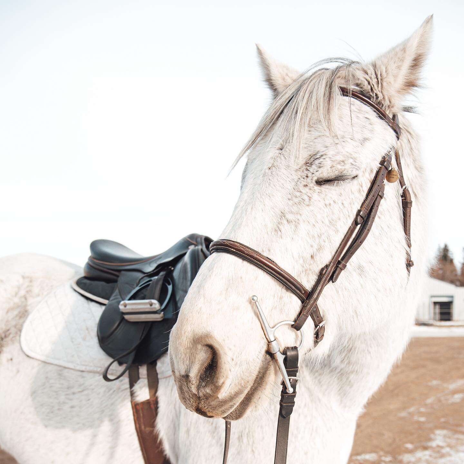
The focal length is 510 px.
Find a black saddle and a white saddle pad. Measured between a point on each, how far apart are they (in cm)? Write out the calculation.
Black saddle: at (139, 295), depth ≈ 136.1 cm
White saddle pad: at (70, 335), depth ≈ 144.7 cm
Difference in the image plane ≈ 24.3 cm
Depth difference = 144.7 − 136.1 = 8.6 cm
Total distance = √(difference in the image plane² + depth difference²) = √(24.3² + 8.6²) = 25.8 cm
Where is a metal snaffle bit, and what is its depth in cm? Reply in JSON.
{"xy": [275, 343], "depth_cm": 92.6}
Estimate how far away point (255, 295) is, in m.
0.928
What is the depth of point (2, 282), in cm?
159.5
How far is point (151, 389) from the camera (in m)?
1.258
